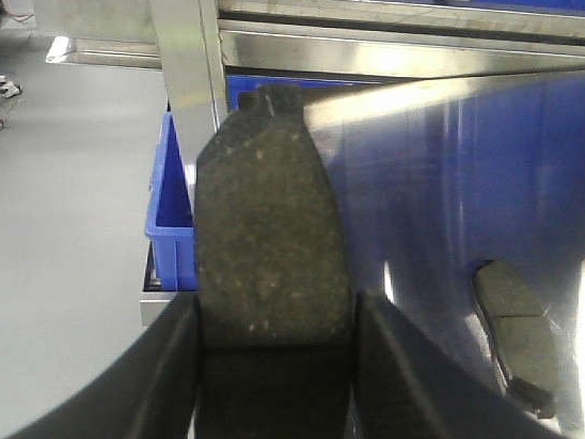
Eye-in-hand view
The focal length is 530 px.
[request] Find the distance between point x=522, y=109 and the camera. (Unit: cm) A rough figure will do. Leave out the unit.
[reply] 54
[request] Find the distance between the table at pixel x=410, y=186 and the camera. (Unit: cm) A rough figure will do. Leave out the unit.
[reply] 45
[request] Find the distance between point x=135, y=228 and the camera. (Unit: cm) A rough figure will do. Leave out the unit.
[reply] 149
